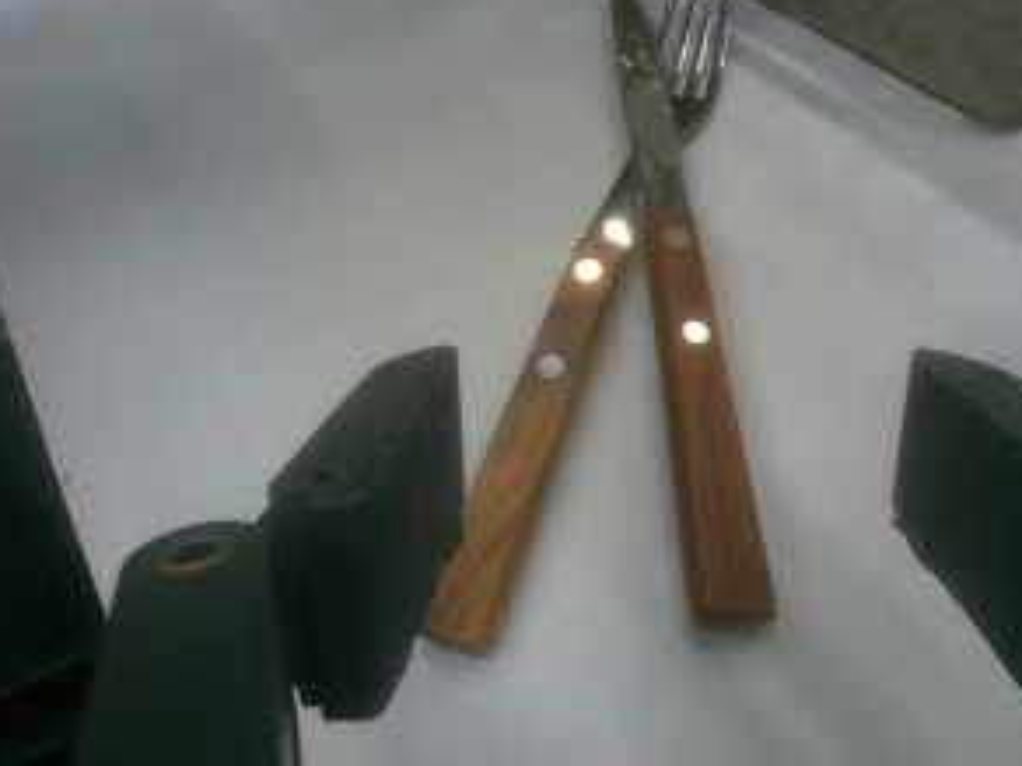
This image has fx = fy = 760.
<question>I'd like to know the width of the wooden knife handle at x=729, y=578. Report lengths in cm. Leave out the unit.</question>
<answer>1.5</answer>
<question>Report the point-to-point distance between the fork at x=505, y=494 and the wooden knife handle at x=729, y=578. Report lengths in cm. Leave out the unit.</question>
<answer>4.8</answer>
